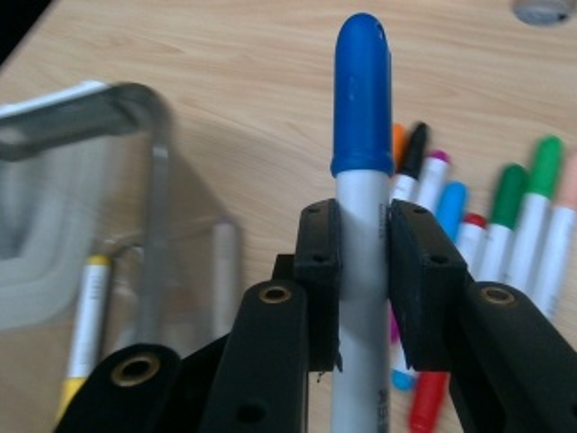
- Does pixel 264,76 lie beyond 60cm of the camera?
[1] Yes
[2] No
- 2
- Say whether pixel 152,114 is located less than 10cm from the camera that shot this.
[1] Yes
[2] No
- 2
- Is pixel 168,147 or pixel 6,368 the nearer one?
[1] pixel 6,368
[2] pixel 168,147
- 2
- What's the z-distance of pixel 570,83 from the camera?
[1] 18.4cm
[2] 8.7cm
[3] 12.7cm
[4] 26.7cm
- 4
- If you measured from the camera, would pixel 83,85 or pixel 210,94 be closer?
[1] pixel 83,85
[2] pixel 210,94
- 2
